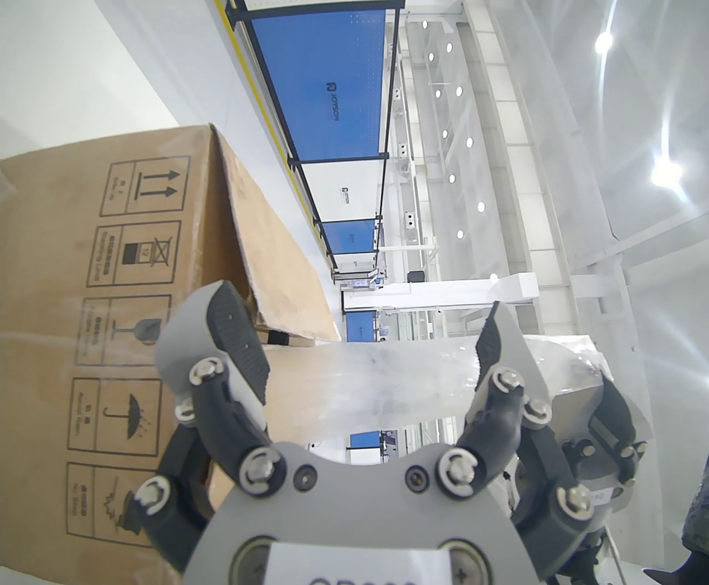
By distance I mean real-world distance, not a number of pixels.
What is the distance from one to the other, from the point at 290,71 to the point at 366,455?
6.852 m

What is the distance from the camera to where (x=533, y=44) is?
468.0cm

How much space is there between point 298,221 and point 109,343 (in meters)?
3.385

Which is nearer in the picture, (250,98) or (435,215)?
(250,98)

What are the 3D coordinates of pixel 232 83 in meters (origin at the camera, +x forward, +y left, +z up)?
(1.689, 0.860, 1.398)

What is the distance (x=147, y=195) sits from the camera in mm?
132

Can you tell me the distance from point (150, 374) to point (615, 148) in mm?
5797

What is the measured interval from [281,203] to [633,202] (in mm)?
4946

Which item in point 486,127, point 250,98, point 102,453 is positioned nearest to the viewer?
point 102,453

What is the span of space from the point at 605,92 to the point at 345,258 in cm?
505.6

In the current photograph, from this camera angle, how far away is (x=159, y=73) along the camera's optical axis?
105.5 cm

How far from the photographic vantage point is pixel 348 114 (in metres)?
2.409

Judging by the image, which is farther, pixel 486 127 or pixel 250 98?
pixel 486 127

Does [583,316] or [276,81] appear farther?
[583,316]

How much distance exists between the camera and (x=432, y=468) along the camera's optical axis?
6.0 centimetres

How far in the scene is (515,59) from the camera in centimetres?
522.1

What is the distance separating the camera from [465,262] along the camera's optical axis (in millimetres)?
7242

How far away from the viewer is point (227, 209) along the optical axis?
0.154 m

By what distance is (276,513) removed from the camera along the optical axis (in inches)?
2.18

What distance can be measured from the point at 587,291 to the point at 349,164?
15.789 ft

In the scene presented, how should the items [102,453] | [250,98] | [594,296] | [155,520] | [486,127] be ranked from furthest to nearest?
1. [486,127]
2. [594,296]
3. [250,98]
4. [102,453]
5. [155,520]

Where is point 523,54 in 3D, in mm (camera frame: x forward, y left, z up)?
(4992, -3313, 4894)

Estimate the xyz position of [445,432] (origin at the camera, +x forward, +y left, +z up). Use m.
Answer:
(6.741, -2.190, -3.634)
